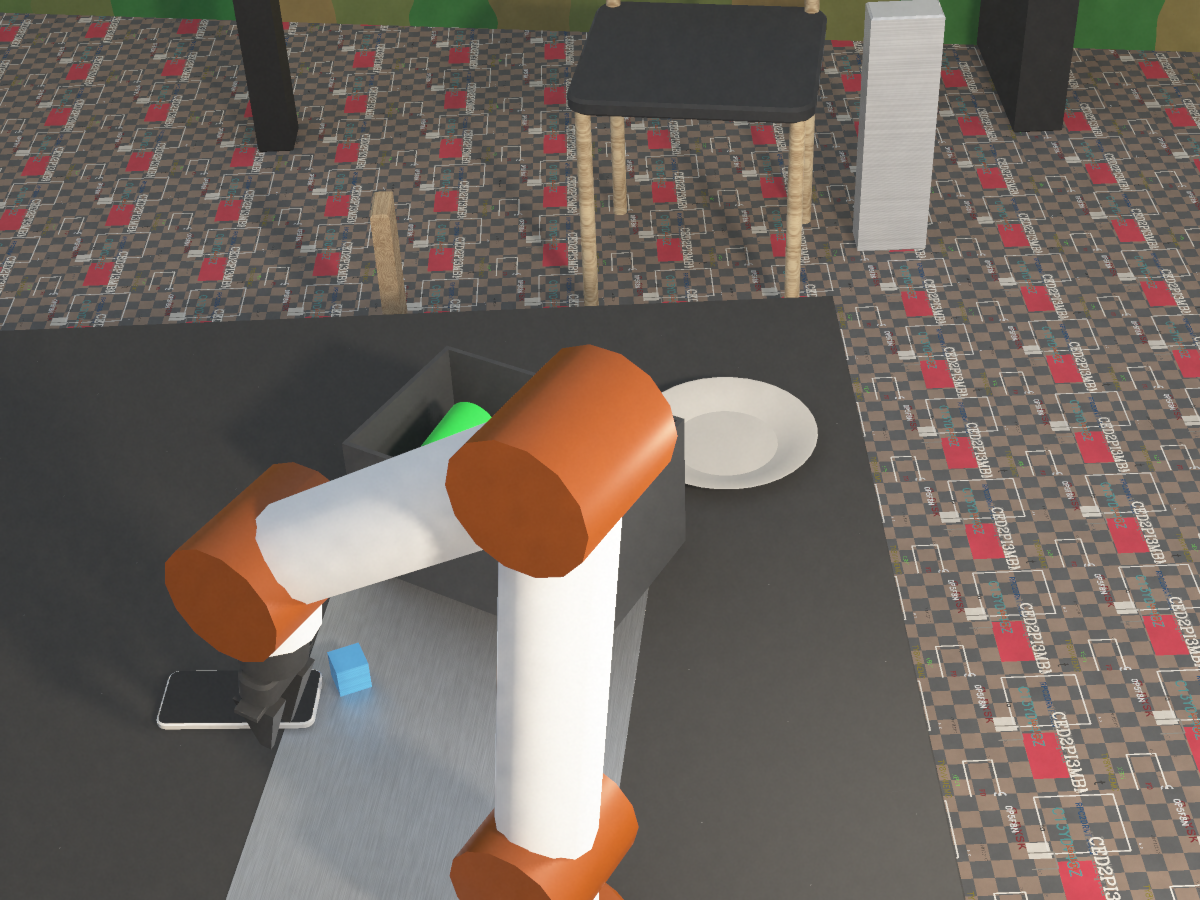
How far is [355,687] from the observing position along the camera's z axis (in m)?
1.846

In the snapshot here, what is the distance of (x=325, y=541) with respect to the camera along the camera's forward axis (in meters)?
1.321

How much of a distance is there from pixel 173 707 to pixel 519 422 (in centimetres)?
81.8

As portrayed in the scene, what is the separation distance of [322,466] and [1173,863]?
48.64 inches

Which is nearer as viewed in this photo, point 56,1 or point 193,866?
point 193,866

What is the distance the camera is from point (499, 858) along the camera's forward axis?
4.678 feet

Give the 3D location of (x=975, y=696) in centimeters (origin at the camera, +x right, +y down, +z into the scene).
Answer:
(54.9, 36.0, 265.0)

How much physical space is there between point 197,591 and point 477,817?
0.440m

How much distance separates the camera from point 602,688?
1333 mm

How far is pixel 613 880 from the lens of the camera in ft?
5.417

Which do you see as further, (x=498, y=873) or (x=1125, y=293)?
(x=1125, y=293)

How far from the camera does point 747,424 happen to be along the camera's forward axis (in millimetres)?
2172

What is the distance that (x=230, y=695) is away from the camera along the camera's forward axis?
184.1 centimetres

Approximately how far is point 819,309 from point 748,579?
0.533 metres

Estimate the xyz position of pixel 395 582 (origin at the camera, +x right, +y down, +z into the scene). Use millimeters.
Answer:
(-223, 145, 1979)

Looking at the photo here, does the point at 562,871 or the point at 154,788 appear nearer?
the point at 562,871

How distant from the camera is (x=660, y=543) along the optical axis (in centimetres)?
195.2
